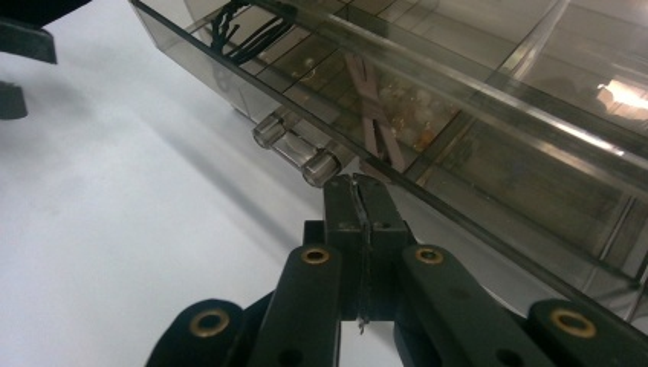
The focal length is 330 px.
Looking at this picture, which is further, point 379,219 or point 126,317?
point 126,317

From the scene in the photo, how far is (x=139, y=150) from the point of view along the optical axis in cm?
23.8

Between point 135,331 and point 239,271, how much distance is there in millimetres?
62

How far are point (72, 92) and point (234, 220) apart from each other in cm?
19.7

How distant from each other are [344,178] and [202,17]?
138 mm

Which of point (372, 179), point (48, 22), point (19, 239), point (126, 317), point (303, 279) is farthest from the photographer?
point (48, 22)

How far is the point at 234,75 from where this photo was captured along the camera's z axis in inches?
6.05

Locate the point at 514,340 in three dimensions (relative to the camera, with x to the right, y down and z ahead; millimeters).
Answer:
(28, 23, 49)

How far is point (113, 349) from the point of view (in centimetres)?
17.4

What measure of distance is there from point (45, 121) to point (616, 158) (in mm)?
348

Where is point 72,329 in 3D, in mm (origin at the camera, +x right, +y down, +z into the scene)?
(-138, 81, 181)

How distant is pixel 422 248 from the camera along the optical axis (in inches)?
2.89

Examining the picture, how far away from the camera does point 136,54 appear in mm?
292

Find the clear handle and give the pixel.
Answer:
(298, 150)

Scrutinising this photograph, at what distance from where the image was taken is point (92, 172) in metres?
0.233

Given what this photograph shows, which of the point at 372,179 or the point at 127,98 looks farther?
the point at 127,98

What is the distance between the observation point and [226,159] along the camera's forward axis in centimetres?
22.7

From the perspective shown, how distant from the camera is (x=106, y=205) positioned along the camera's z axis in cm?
21.8
